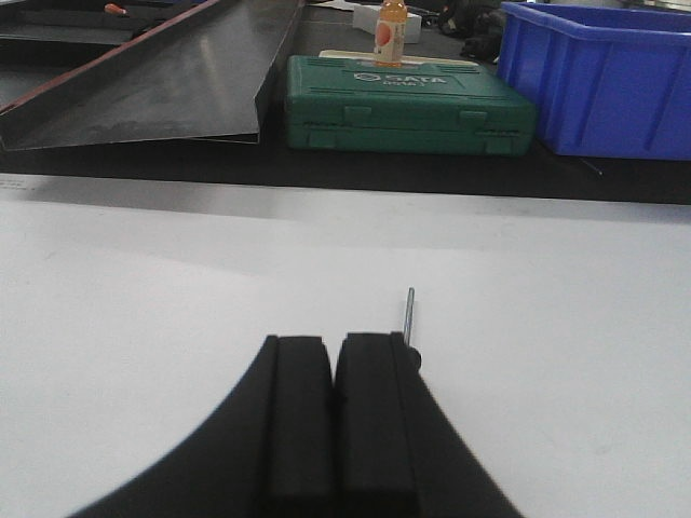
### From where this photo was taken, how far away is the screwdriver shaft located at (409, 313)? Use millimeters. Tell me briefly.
Estimated at 477 mm.

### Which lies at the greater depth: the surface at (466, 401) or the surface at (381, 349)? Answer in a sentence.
The farther one is the surface at (466, 401).

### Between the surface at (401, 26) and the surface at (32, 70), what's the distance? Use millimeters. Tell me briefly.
Close to 1017 mm.

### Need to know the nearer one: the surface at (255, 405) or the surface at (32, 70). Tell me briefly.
The surface at (255, 405), it seems.

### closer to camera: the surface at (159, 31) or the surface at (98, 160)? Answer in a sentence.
That would be the surface at (98, 160).

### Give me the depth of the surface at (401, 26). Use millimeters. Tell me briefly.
About 1125 mm from the camera.

